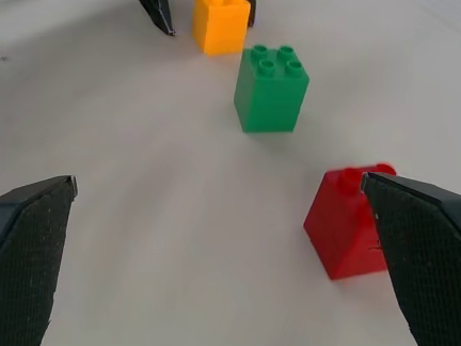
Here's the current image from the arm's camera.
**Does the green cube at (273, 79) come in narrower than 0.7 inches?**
nope

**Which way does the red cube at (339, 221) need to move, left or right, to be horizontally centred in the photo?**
left

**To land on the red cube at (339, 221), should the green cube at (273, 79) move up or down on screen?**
down

